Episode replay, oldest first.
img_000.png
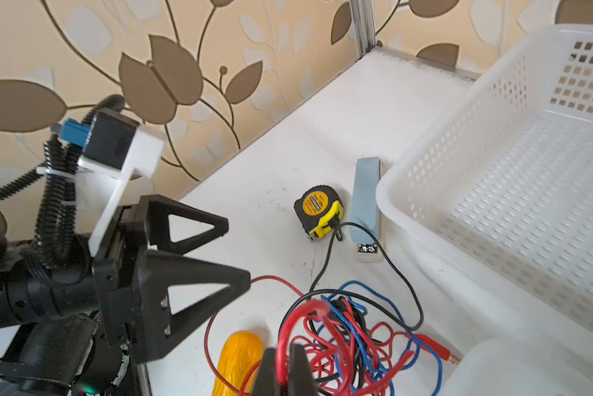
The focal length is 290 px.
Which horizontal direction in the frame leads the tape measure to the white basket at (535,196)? right
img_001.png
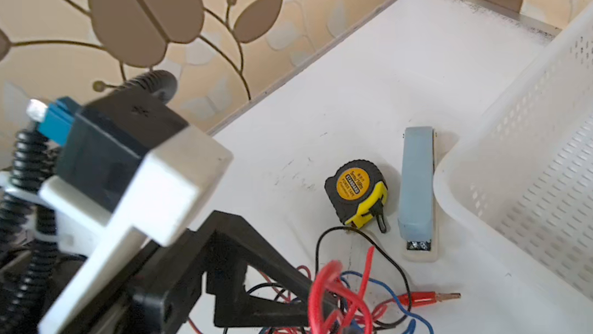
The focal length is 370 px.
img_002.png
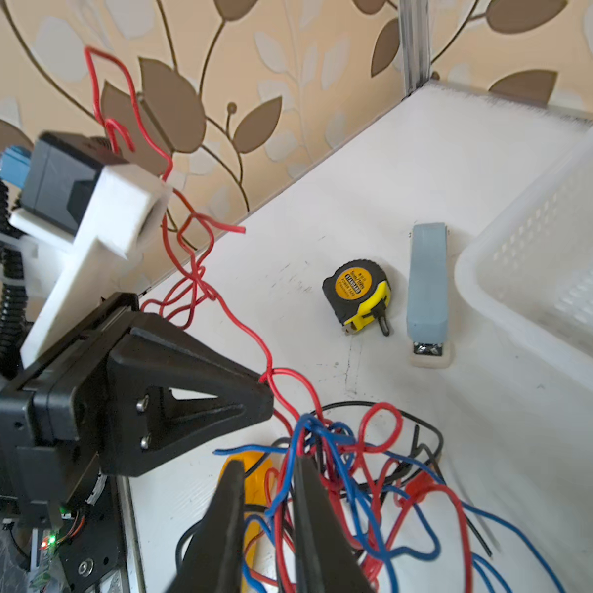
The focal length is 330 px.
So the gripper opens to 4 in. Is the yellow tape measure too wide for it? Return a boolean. false
